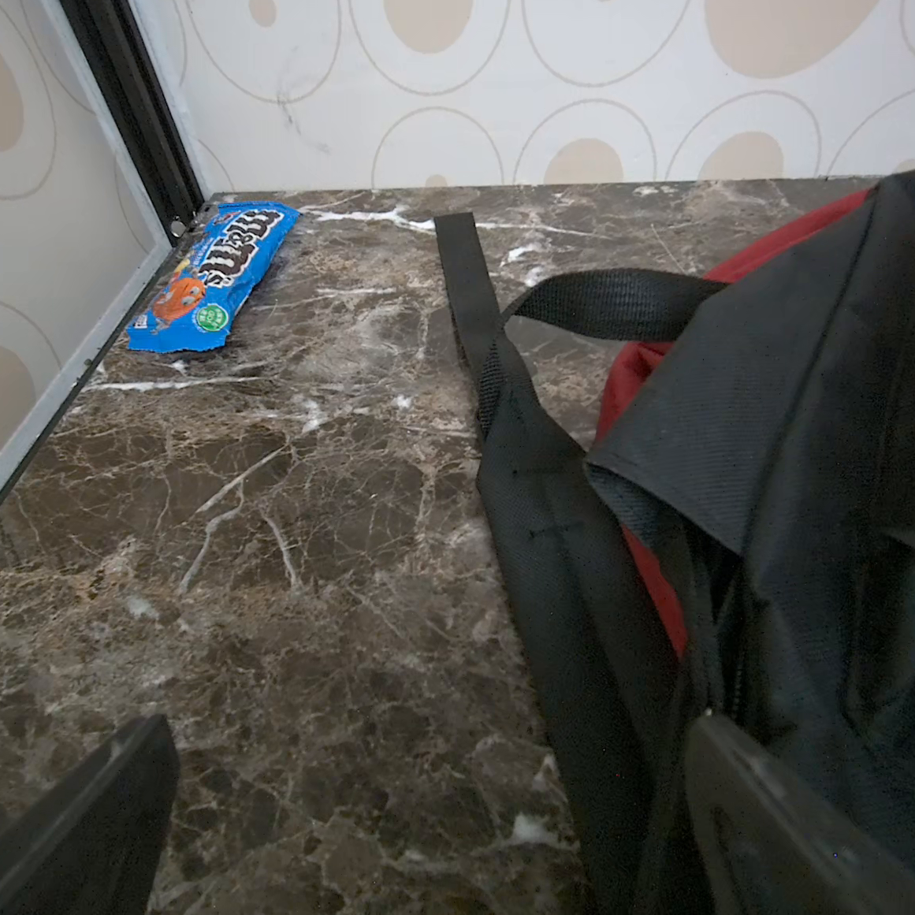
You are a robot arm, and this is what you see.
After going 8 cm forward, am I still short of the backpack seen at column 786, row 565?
no
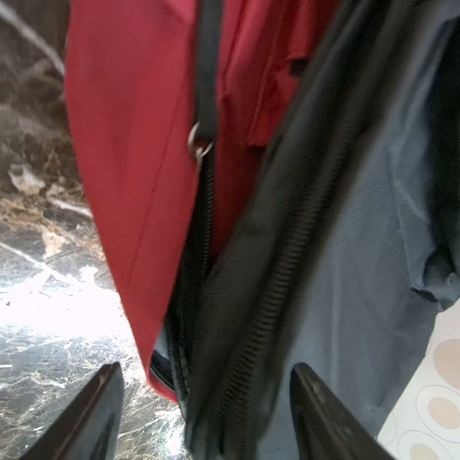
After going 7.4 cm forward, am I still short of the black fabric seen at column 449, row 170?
yes
